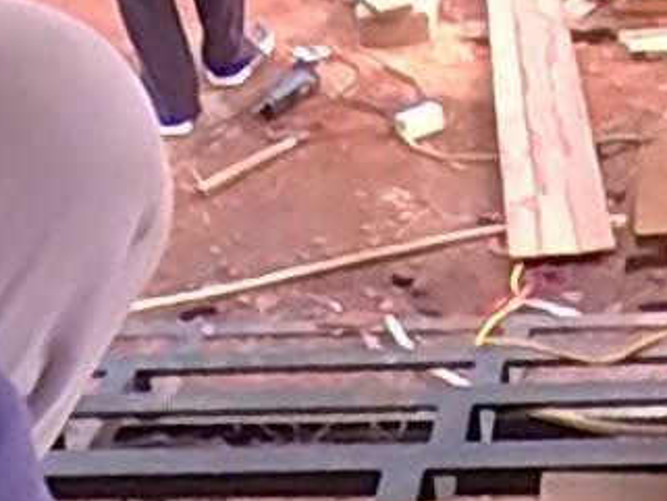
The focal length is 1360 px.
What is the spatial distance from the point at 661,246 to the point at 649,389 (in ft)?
2.252

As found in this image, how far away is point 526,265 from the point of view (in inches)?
92.15

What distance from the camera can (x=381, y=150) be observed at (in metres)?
2.826

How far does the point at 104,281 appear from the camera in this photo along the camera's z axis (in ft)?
1.503

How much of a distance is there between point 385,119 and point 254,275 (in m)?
0.564

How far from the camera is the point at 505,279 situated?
2.354 meters

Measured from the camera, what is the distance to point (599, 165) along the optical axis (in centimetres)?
262.9

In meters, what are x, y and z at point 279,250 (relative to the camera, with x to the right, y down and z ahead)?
(-0.099, 0.000, 2.561)

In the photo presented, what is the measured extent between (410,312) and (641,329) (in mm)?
387

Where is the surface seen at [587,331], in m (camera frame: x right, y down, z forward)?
(0.394, 0.126, 2.091)

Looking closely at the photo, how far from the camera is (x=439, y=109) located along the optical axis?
2950 mm

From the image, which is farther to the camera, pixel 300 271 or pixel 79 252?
pixel 300 271

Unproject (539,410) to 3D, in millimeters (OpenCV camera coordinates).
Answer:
(247, 192, 1618)

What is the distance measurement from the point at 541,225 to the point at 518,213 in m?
0.052

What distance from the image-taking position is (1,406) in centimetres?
35.2

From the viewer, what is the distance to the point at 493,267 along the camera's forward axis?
2.397 meters

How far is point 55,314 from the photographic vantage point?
450mm

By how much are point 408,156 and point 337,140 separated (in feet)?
0.573

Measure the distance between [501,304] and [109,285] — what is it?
6.057 ft
